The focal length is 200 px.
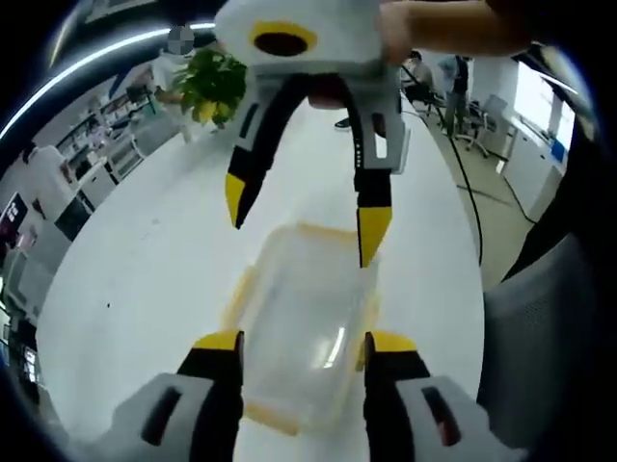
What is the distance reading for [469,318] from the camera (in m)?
0.180

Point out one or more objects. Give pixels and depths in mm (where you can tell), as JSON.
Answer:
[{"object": "clear plastic container", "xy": [301, 323]}, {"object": "potted plant", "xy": [211, 82], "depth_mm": 349}, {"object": "white round table", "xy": [145, 278], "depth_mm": 268}]

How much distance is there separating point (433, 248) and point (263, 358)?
0.866ft

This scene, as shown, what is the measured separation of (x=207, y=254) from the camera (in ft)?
0.946

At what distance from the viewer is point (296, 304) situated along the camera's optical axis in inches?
8.96

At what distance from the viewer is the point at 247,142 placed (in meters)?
0.129

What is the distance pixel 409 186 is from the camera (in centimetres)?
34.5

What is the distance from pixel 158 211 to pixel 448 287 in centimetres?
57.6

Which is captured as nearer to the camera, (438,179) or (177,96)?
(438,179)

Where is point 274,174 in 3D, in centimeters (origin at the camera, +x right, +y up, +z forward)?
(-6.6, 13.1, 40.5)

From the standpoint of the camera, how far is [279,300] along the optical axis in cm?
23.2

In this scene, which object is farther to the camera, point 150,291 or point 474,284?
point 150,291

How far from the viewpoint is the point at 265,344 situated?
0.200 meters

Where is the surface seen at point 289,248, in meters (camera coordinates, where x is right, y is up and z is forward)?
(-0.023, -0.015, 0.280)

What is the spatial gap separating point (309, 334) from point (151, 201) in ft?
1.671

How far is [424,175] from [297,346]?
1.302 ft

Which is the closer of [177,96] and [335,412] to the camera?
[335,412]

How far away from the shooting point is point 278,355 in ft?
0.625
